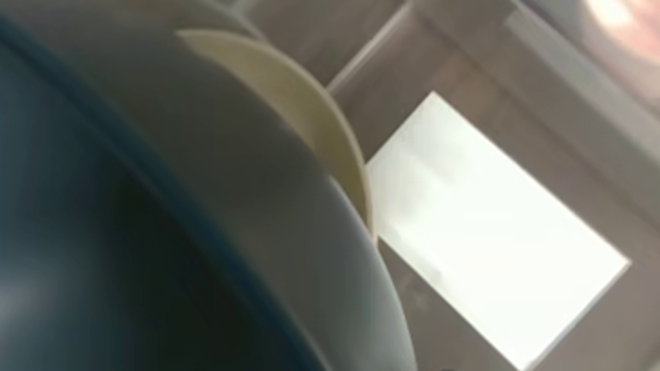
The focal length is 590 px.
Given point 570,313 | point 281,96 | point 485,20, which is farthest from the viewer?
point 485,20

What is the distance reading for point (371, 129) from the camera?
0.950 feet

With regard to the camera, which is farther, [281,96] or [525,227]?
[525,227]

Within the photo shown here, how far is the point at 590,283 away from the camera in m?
0.249

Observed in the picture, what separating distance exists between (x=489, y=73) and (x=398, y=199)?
7.6 centimetres

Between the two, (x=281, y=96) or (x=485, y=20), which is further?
(x=485, y=20)

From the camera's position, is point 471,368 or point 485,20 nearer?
point 471,368

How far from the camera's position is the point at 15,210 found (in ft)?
0.391

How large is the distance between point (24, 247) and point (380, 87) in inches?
7.83

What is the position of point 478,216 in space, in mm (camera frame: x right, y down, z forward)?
(69, 14, 266)

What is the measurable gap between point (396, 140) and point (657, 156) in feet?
0.395

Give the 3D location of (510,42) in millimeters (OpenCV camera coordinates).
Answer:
(88, -69, 277)

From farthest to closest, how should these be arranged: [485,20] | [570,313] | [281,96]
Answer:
1. [485,20]
2. [570,313]
3. [281,96]

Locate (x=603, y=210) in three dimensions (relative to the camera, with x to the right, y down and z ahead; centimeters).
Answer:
(12.4, 1.1, 25.3)

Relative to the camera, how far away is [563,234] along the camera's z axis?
10.01 inches

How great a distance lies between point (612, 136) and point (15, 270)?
237 millimetres

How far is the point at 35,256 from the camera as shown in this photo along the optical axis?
0.122m

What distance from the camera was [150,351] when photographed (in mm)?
121

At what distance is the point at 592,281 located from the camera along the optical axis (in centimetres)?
24.9

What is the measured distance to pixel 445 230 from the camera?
0.269 meters

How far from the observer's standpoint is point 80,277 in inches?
4.79

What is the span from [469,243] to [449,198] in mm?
23
